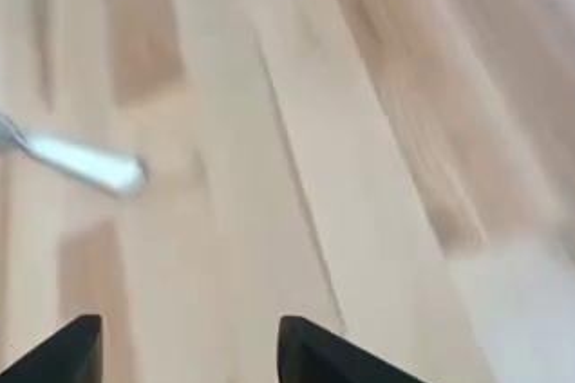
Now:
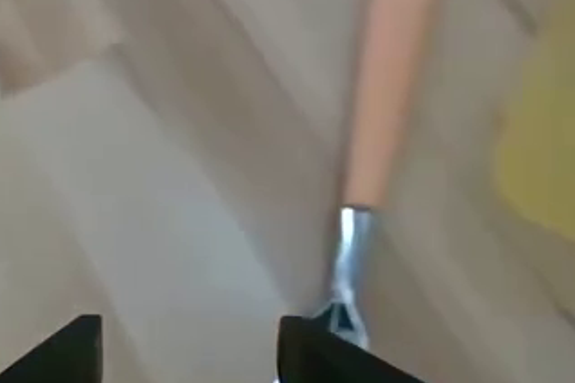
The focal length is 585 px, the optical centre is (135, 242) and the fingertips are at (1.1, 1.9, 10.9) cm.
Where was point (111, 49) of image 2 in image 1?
[556, 232]
